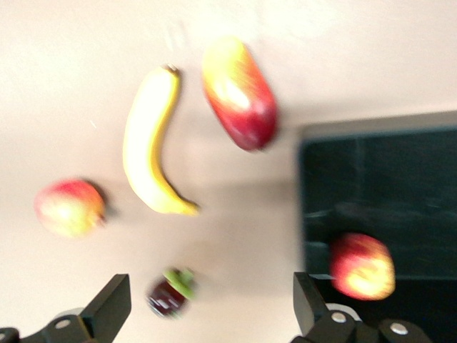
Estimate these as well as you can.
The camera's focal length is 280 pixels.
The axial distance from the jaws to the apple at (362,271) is 136 millimetres.
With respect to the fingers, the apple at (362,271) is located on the right.
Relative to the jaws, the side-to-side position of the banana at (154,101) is 77 millimetres to the left.
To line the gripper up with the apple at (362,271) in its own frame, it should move 156 millimetres to the right and 57 millimetres down.
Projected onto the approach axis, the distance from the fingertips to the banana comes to 162 millimetres.
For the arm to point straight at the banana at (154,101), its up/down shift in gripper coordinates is 131 millimetres up.
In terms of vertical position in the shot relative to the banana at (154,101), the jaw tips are further down.
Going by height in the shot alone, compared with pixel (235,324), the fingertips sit higher.
